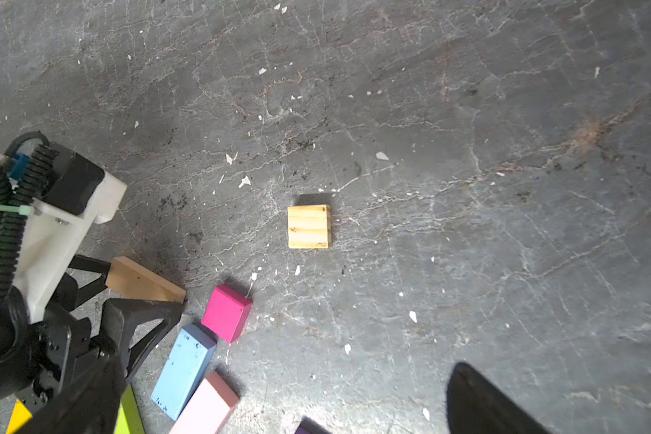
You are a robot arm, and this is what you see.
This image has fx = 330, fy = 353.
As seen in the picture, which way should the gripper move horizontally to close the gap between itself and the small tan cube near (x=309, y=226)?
right
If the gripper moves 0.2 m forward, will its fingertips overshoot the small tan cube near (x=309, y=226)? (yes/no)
Yes
